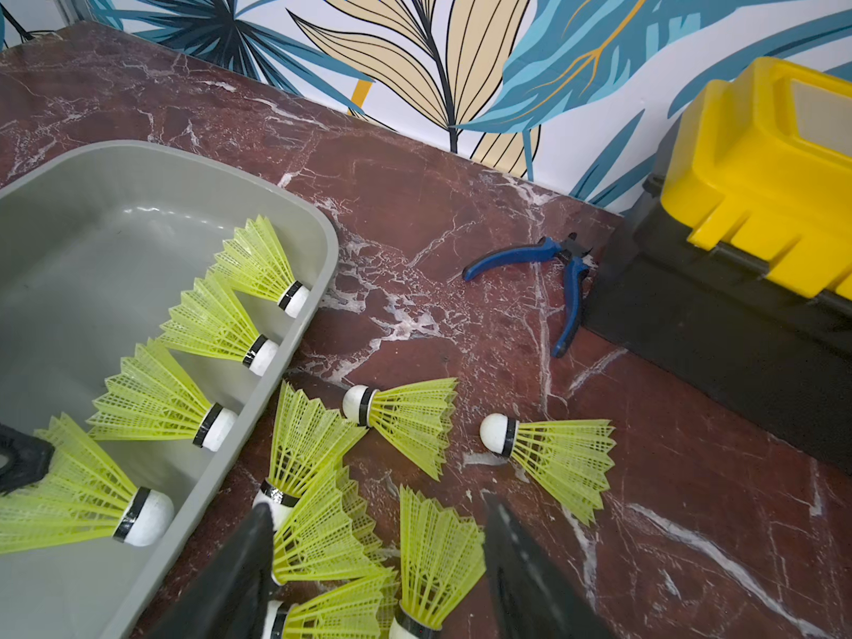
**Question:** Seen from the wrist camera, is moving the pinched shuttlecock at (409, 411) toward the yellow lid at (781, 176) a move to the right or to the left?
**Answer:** Right

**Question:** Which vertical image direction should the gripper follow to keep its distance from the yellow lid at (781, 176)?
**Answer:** Down

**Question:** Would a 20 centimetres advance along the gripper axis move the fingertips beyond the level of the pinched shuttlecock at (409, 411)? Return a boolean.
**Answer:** True

